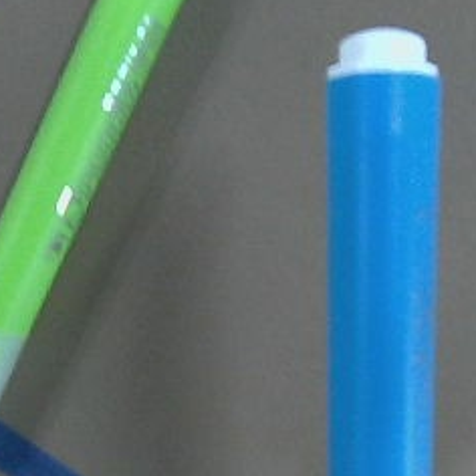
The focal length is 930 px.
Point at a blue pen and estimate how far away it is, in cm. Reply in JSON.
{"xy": [382, 89], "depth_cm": 12.1}
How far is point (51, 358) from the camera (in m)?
0.211
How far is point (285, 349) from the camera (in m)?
0.209
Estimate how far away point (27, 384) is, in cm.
21.2
